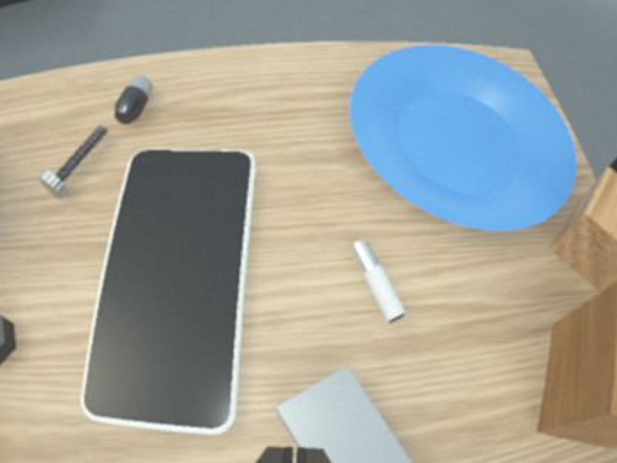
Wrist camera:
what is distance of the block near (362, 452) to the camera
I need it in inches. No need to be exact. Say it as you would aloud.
Seven inches
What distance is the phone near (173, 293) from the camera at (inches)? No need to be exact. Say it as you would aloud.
Nine inches
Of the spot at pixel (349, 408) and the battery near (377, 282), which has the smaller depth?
The spot at pixel (349, 408)
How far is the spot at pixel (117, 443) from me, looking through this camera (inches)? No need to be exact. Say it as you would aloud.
Eight inches
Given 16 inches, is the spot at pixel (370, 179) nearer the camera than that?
Yes
